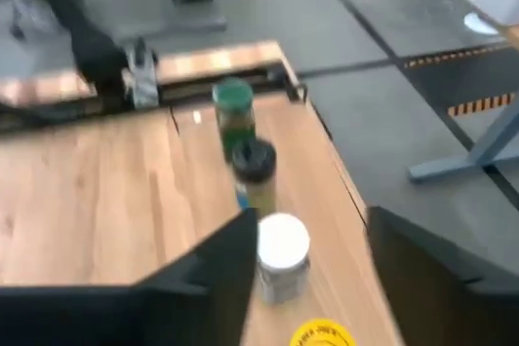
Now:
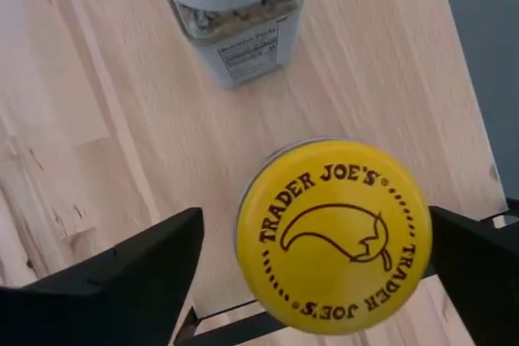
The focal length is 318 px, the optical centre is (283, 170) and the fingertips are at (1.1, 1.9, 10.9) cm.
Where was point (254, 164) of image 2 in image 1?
out of view
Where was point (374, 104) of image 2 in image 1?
[348, 315]
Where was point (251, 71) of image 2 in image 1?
[284, 297]
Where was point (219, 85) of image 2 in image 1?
[266, 304]
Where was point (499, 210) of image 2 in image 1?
out of view
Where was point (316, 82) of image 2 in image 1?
[316, 303]
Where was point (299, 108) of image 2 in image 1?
[306, 318]
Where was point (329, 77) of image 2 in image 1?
[323, 300]
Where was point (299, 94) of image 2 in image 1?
[306, 309]
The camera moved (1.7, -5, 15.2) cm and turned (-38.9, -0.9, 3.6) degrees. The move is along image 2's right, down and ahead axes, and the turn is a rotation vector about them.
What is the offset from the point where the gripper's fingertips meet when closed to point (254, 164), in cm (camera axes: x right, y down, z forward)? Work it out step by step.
In image 1: out of view, so can't triangulate
Depth by eye ≈ 17.9 cm
Right of the camera = (x - centre x) × depth / focal length = (254 - 283) × 17.9 / 318 = -1.6 cm
Down from the camera = (y - centre y) × depth / focal length = (164 - 170) × 17.9 / 318 = -0.3 cm
From the fingertips = (right, down, depth) - fingertips = (-1.6, -0.3, 17.9) - (1.1, 1.9, 10.9) = (-2.7, -2.2, 7.0) cm
Between the fingers? no
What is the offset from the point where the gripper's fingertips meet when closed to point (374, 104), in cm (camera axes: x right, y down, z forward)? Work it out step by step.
In image 1: (348, 315)
Lens distortion: small, but there's too little parallax to triangulate reliably
Depth by eye ≈ 18.0 cm
Right of the camera = (x - centre x) × depth / focal length = (374 - 283) × 18.0 / 318 = 5.2 cm
Down from the camera = (y - centre y) × depth / focal length = (104 - 170) × 18.0 / 318 = -3.7 cm
From the fingertips = (right, down, depth) - fingertips = (5.2, -3.7, 18.0) - (1.1, 1.9, 10.9) = (4.1, -5.6, 7.1) cm
Between the fingers? no
